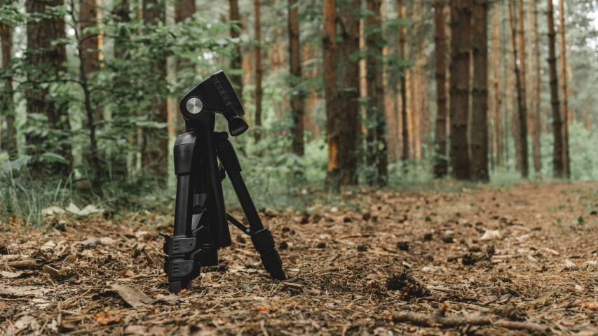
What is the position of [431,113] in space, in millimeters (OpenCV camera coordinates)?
(10911, -4532, 35219)

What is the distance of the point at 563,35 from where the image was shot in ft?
61.3

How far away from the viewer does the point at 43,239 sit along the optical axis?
326cm

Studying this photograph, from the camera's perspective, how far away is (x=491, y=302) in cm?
206

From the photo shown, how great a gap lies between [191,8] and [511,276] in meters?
8.54

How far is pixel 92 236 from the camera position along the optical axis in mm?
3576

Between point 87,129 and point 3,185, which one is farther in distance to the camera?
point 87,129

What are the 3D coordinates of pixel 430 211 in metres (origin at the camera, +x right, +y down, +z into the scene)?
(1.97, 0.65, 6.44)

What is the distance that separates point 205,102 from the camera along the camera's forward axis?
2.10 meters

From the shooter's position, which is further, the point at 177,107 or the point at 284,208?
the point at 177,107

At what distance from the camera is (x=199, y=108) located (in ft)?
6.82

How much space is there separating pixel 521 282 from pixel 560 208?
15.0 ft

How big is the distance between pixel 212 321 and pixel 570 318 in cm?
145

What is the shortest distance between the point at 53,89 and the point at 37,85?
0.26 metres

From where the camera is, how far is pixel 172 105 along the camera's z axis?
32.1 meters

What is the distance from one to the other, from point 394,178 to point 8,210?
33.2 ft

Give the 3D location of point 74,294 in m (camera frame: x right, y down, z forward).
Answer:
(-1.12, 0.63, 2.14)

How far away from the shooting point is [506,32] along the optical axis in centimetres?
3042

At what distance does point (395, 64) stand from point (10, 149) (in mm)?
8305

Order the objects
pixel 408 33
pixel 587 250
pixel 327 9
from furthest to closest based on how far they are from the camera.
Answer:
pixel 408 33 → pixel 327 9 → pixel 587 250

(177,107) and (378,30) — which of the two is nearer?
(378,30)

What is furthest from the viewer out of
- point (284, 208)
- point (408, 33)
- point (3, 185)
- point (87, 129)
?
point (408, 33)

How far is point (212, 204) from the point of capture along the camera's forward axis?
215 cm
